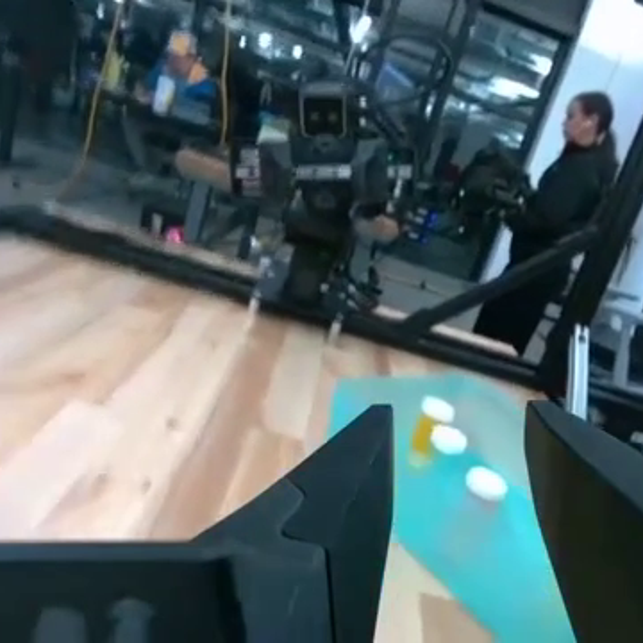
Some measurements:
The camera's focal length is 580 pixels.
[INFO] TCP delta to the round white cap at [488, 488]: right by 4.6 cm; down by 17.9 cm; forward by 23.2 cm
